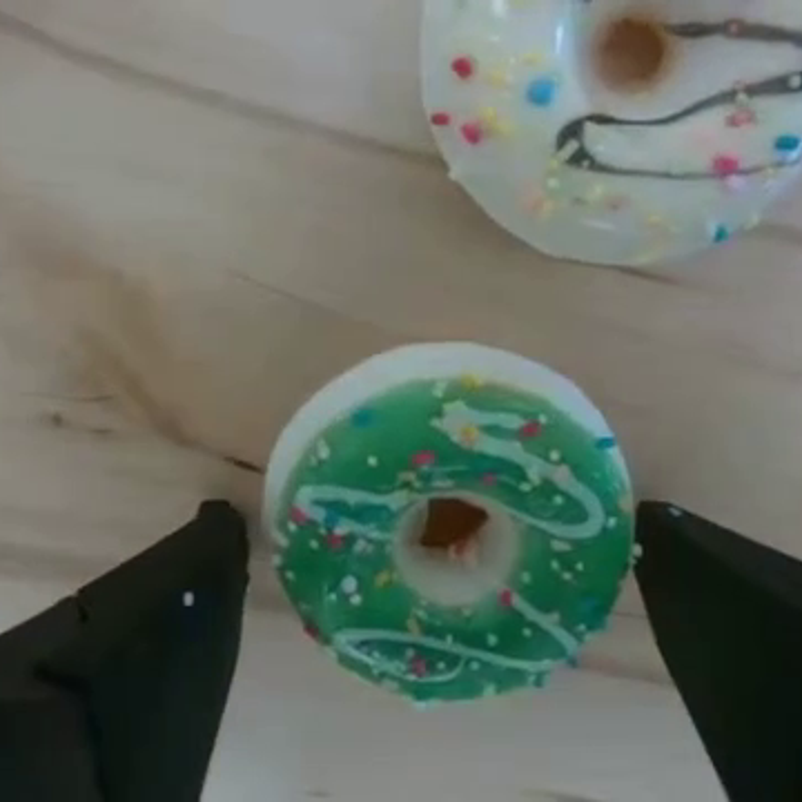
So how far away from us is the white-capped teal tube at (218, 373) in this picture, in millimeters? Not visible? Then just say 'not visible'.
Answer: not visible
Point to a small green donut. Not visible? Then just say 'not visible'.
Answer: (451, 535)
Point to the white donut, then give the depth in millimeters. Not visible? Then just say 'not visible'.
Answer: (640, 112), 81 millimetres
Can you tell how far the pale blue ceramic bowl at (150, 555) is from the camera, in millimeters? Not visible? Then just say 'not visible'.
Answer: not visible
